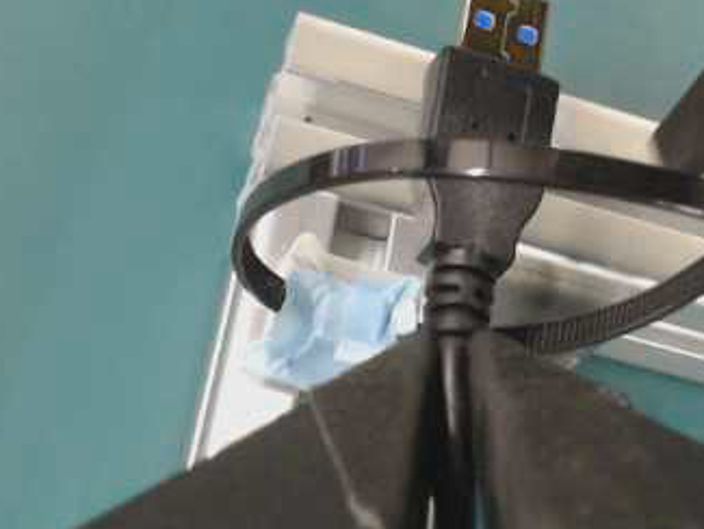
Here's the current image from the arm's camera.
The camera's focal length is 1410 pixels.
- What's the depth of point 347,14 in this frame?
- 24 centimeters
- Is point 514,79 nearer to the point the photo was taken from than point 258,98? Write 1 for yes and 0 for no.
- 1
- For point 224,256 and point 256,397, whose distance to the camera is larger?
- point 224,256
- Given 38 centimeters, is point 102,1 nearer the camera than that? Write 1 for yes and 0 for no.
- 1
